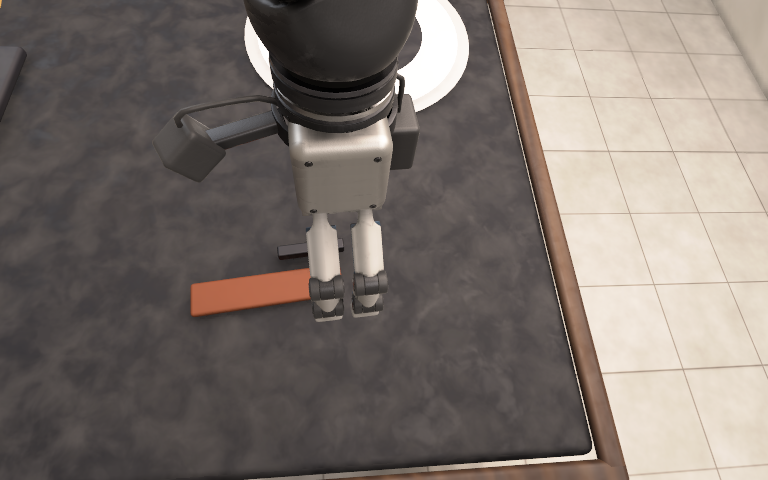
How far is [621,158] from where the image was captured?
1840mm

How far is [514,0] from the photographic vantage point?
7.300ft

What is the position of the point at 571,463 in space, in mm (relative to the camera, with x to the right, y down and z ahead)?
(249, 297, 579)

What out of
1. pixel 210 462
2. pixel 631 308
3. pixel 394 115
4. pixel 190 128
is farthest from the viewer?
pixel 631 308

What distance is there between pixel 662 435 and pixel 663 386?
0.508ft

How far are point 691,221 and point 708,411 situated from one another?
2.383 feet

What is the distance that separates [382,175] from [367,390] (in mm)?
443

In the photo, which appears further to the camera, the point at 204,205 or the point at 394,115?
the point at 204,205

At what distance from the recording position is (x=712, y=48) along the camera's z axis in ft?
7.23

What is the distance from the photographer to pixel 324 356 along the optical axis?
619 mm

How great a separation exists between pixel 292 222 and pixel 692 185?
182.1cm

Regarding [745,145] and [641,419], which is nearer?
[641,419]

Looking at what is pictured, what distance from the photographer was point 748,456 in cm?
136.6

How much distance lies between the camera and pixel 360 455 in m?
0.57

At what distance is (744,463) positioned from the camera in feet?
4.45

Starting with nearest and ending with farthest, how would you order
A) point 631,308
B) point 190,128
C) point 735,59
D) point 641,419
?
point 190,128, point 641,419, point 631,308, point 735,59

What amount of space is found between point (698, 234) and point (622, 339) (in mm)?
593

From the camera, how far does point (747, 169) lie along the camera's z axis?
6.161ft

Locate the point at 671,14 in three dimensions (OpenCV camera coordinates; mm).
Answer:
(1514, -1187, 2294)

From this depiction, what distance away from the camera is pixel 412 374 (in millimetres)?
620

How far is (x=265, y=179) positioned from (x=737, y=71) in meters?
2.51

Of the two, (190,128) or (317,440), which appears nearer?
(190,128)

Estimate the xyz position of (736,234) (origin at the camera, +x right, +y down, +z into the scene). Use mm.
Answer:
(1397, -22, 1726)
